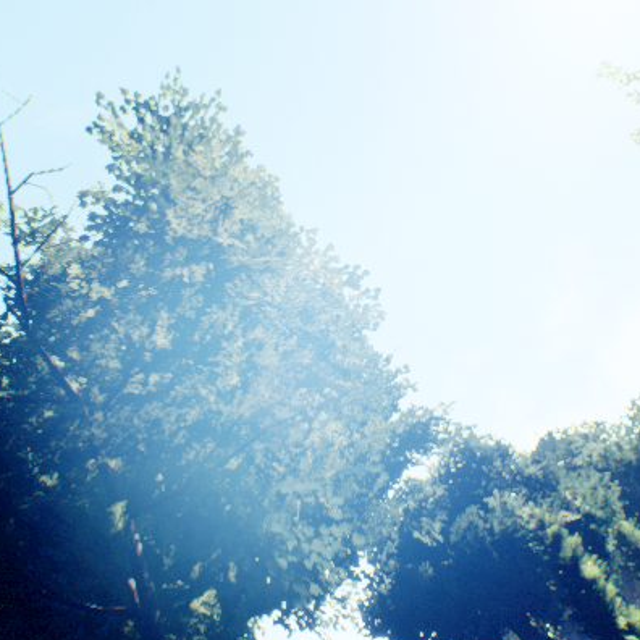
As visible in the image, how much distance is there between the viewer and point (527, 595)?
1919 inches

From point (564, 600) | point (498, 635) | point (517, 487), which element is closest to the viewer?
point (564, 600)

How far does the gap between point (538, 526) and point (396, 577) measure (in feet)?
48.0

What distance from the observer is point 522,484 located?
5927 cm

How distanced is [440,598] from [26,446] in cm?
4924

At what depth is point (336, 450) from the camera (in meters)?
15.3

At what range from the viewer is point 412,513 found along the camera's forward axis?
41.9 meters

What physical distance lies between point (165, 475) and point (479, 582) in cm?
4375

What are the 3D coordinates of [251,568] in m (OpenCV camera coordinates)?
(-2.36, 8.93, 19.41)

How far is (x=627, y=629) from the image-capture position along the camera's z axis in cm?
3904

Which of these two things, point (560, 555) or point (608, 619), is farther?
point (560, 555)

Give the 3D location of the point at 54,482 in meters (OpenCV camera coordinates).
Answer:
(-6.25, 3.84, 13.14)

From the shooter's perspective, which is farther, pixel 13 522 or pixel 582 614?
pixel 582 614

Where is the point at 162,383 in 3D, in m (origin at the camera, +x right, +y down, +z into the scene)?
(-4.17, 1.70, 14.52)

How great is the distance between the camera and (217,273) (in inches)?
1079

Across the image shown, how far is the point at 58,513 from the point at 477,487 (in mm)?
52157

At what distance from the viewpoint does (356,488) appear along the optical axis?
2537 cm

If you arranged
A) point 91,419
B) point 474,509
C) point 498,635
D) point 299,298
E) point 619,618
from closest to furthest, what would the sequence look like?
point 91,419 < point 299,298 < point 619,618 < point 498,635 < point 474,509

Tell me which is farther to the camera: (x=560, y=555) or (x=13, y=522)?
(x=560, y=555)

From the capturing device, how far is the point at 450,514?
56695 millimetres

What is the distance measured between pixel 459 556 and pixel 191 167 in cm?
4891

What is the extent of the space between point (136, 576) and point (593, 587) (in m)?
42.4

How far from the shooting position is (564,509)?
59678mm
